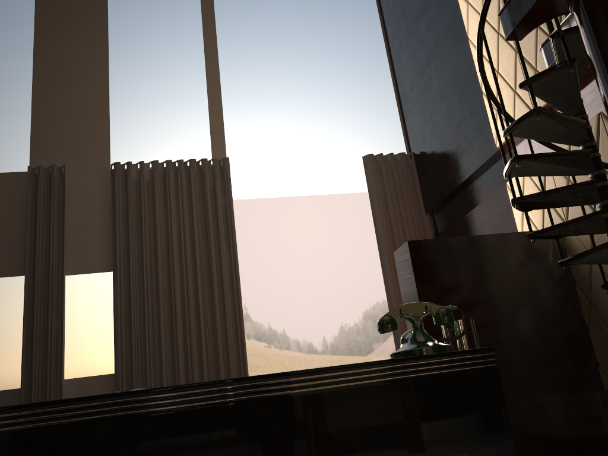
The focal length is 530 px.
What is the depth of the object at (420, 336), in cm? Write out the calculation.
Edges: (378, 331), (455, 323)
Actual size: about 18.8 cm
Size in pixels = sqrt((455 - 378)^2 + (331 - 323)^2) = 77 px
Depth = focal length * actual size / size in pixels = 530 * 18.8 / 77 = 129.4 cm
